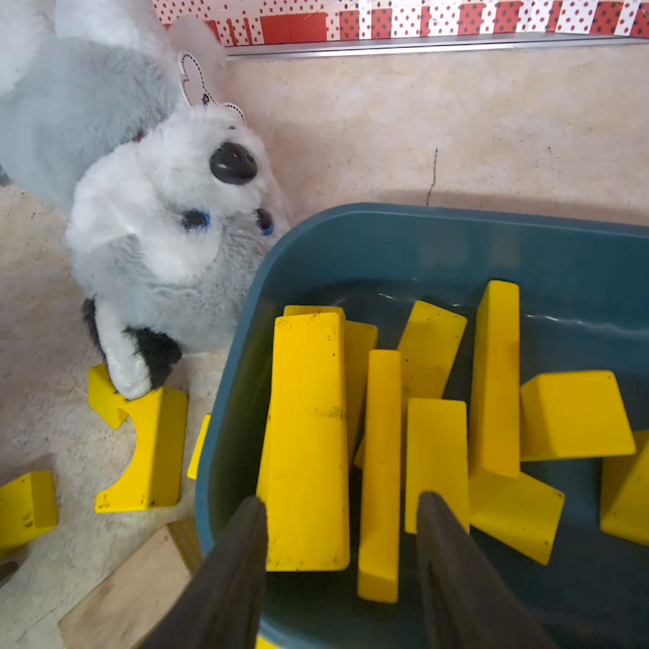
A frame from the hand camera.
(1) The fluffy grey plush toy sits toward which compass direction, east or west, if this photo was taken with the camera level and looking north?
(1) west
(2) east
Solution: 1
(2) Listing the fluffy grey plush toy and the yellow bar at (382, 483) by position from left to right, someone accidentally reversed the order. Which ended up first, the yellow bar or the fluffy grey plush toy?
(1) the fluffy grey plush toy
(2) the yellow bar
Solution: 2
